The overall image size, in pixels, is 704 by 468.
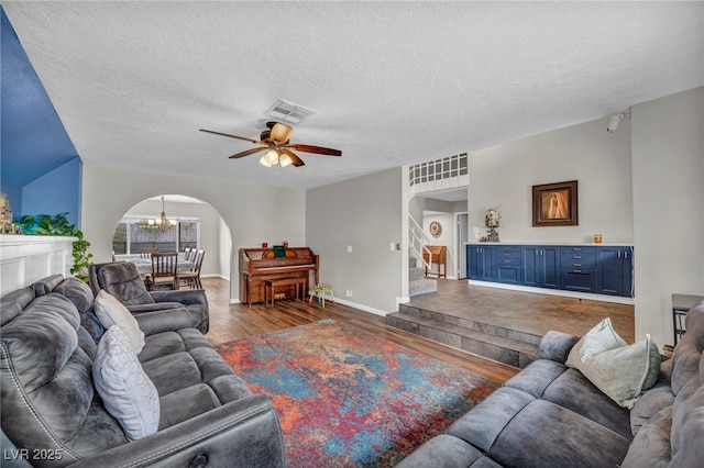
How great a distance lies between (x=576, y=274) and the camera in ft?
16.5

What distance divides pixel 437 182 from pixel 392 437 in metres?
6.23

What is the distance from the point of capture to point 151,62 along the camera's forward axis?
1.76m

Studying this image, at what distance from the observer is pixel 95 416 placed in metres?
1.07

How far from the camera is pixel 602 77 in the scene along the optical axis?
198cm

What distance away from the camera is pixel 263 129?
2.86 meters

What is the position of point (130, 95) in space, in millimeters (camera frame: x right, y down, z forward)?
(-1697, -1065, 2178)

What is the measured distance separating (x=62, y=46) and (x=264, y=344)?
307cm

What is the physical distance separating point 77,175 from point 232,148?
7.96 feet

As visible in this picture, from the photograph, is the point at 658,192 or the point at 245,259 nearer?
the point at 658,192

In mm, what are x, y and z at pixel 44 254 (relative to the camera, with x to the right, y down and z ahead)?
(-2505, 166, 2318)

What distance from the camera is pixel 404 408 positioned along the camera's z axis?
2.19 meters

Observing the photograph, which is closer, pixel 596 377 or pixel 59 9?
pixel 59 9

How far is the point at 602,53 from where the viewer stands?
5.65 feet

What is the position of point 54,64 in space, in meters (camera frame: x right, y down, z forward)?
(-1.85, -1.05, 1.76)

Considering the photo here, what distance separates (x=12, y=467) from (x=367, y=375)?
7.48ft

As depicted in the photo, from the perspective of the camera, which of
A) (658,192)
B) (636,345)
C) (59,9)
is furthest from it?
(658,192)

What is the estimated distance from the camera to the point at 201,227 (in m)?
9.14

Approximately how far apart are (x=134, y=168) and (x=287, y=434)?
464 centimetres

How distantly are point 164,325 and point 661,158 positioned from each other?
14.2 ft

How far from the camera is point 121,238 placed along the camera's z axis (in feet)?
26.9

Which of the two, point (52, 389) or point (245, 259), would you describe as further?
point (245, 259)

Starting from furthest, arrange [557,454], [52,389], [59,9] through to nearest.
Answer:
[59,9] → [557,454] → [52,389]
